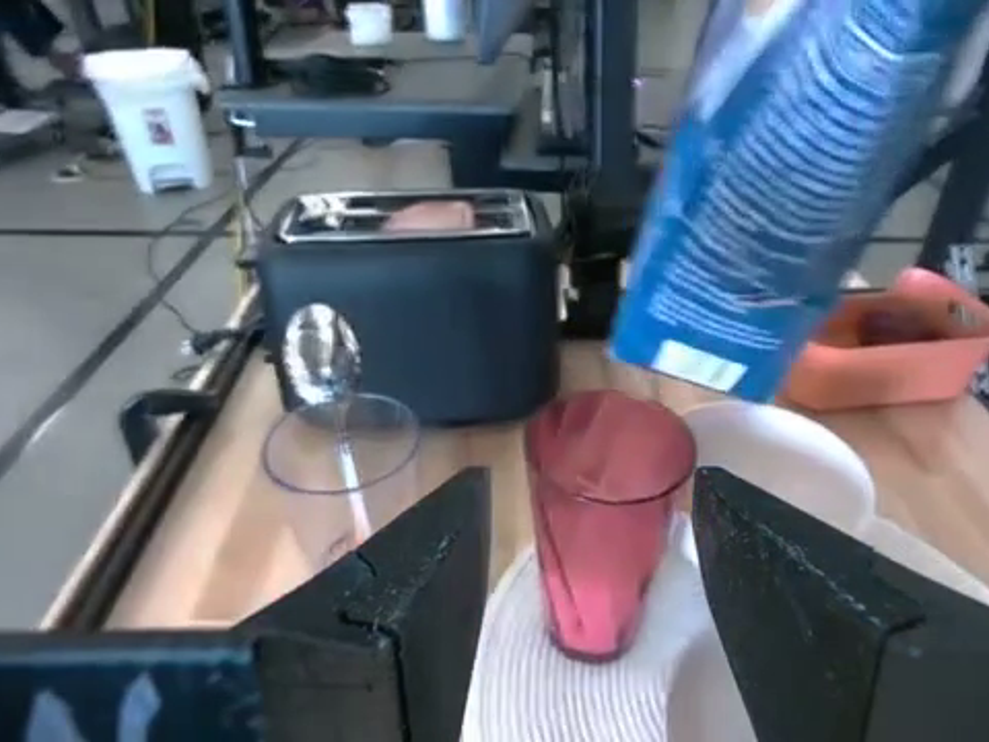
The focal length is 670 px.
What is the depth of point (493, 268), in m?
0.513
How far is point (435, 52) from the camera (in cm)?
124.8
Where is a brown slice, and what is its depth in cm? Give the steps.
Location: (429, 211)
Edge pixels: (390, 217), (472, 214)
Apparent size = sqrt((472 - 390)**2 + (217 - 214)**2) = 82 px
Real size ~ 6.6 cm
Distance from the camera = focal length * real size / apparent size = 670 * 6.6 / 82 = 53.9 cm
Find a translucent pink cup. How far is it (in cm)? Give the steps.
Location: (602, 514)
Edge pixels: (534, 526), (668, 526)
Apparent size = 668 - 534 = 134 px
Real size ~ 7.0 cm
Distance from the camera = focal length * real size / apparent size = 670 * 7.0 / 134 = 35.0 cm
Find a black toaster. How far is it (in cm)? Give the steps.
Location: (419, 299)
Edge pixels: (262, 308), (557, 308)
Apparent size = 557 - 262 = 295 px
Real size ~ 23.3 cm
Distance from the camera = focal length * real size / apparent size = 670 * 23.3 / 295 = 52.9 cm
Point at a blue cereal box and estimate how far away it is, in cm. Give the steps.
Location: (798, 186)
Edge pixels: (679, 127), (883, 214)
Apparent size = sqrt((883 - 679)**2 + (214 - 127)**2) = 222 px
Real size ~ 6.5 cm
Distance from the camera = focal length * real size / apparent size = 670 * 6.5 / 222 = 19.6 cm
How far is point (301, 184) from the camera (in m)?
3.254
